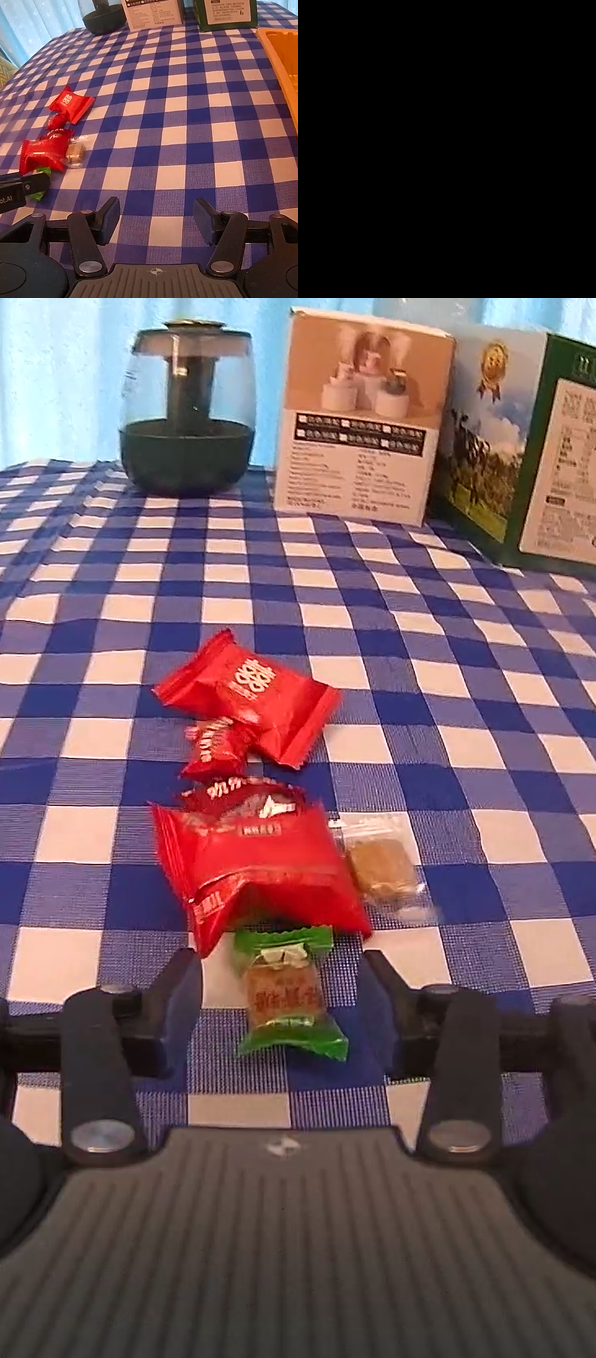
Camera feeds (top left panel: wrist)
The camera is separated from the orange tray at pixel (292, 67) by 10.1 inches.
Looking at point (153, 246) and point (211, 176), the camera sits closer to point (153, 246).
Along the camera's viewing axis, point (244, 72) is 11.6 inches out.
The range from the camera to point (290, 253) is 2.2 inches.
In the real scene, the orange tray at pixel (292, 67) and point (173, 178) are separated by 9.2 inches, point to point.
